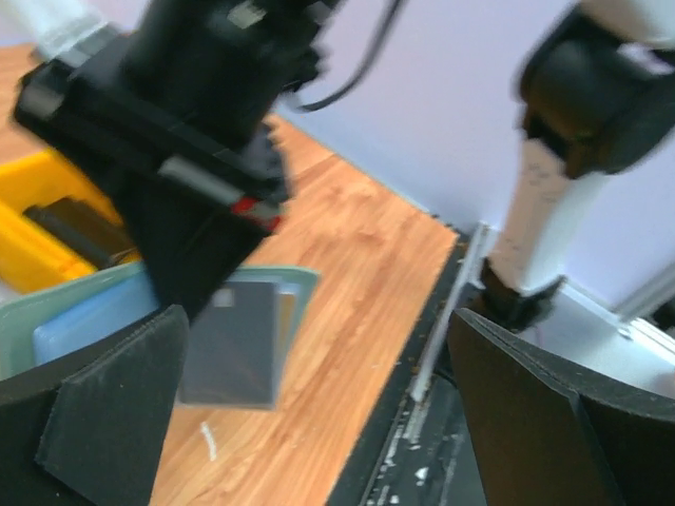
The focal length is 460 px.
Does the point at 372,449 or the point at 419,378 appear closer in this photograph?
the point at 372,449

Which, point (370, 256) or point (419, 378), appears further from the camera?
point (370, 256)

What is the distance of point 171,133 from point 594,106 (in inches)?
10.78

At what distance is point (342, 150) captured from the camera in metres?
0.91

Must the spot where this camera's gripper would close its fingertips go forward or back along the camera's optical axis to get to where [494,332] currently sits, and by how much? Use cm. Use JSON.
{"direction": "back", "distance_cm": 3.0}

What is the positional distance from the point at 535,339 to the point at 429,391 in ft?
0.80

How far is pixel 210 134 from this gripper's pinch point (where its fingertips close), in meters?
0.07

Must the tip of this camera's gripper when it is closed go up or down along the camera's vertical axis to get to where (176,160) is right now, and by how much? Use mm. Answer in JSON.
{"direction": "up", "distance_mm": 52}

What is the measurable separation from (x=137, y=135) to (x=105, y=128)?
11mm

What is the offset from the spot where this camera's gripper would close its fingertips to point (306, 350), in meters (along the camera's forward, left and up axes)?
(0.335, 0.026, -0.084)

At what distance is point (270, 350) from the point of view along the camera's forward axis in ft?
0.80

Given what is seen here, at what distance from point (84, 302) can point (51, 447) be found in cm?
13.2

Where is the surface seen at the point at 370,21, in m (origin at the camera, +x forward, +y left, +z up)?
(0.773, -0.055, 0.391)

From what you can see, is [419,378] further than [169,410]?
Yes

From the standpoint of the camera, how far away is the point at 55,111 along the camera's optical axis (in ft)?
0.47

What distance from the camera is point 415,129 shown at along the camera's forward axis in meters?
0.83

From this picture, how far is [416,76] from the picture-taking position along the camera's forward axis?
0.79 m

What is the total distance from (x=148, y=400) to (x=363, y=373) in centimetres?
40.0

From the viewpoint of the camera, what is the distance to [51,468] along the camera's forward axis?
7.3cm

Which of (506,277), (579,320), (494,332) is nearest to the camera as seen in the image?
(494,332)

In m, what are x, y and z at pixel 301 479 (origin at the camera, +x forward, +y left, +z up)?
(0.385, 0.031, -0.194)

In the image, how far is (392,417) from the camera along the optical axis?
47.3 centimetres

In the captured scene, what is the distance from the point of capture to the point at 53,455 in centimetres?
7.3

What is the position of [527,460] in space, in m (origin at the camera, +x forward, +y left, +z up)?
(0.093, -0.039, -0.042)

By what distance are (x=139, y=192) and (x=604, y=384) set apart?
0.549 ft

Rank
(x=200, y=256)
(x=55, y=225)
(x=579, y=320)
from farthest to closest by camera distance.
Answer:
(x=579, y=320)
(x=55, y=225)
(x=200, y=256)

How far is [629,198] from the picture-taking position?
0.74 meters
